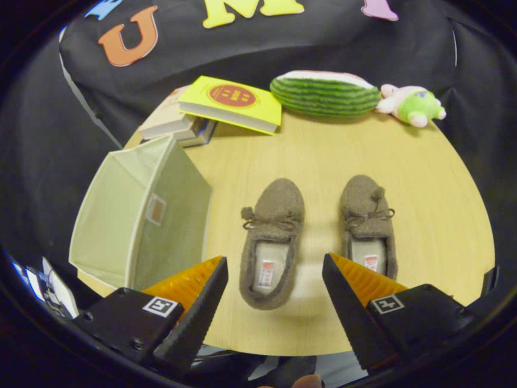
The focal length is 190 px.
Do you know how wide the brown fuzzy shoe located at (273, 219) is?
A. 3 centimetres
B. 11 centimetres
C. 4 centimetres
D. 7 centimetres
D.
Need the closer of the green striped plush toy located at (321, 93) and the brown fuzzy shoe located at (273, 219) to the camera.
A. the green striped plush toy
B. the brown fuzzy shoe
B.
